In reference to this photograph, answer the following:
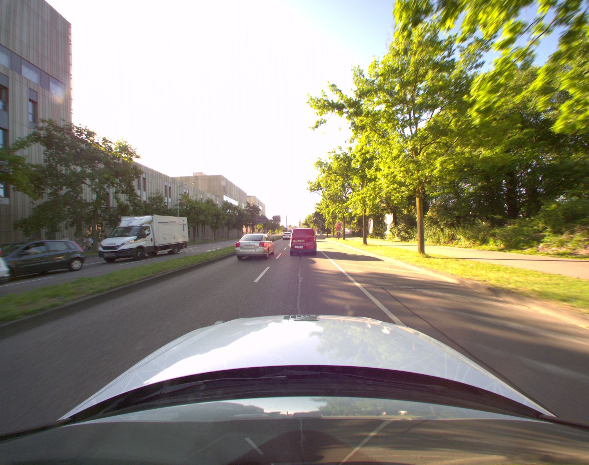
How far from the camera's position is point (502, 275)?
6565 mm

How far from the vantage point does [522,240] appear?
11.7 m

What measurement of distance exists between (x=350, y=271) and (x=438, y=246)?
35.7ft

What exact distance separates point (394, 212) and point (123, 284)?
100 ft

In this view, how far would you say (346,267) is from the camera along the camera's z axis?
30.7 feet

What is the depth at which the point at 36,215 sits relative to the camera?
61.3ft

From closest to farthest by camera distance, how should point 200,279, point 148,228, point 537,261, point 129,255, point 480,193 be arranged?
point 200,279
point 537,261
point 129,255
point 148,228
point 480,193

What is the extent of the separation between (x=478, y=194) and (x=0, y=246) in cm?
2451

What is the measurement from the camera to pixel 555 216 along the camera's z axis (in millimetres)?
11101

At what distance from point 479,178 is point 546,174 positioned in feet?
11.1

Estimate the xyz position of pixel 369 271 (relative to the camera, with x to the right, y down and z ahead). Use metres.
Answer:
(2.68, 1.49, 8.30)

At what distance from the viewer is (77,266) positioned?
10009mm

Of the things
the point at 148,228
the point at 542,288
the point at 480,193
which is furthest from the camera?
the point at 480,193

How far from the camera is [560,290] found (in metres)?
4.88

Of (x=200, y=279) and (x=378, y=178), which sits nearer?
(x=200, y=279)

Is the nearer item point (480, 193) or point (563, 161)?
point (563, 161)

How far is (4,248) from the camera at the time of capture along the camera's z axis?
5487mm

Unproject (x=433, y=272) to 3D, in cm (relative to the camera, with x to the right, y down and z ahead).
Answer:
(471, 143, 771)

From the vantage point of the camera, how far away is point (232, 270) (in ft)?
28.7

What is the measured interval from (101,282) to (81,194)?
1863 cm

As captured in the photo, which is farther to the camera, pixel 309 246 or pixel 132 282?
pixel 309 246

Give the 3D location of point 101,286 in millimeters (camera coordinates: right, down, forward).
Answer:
(-4784, 1331, 5343)

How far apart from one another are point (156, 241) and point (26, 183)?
30.0ft
